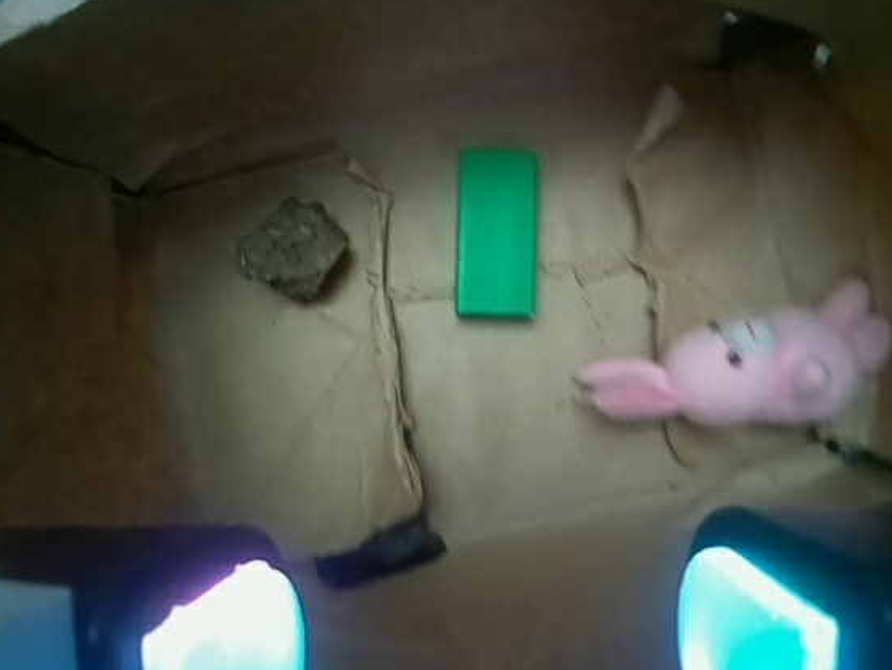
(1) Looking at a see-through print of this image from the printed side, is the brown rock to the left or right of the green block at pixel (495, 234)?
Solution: Left.
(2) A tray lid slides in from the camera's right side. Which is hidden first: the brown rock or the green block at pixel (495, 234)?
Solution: The green block.
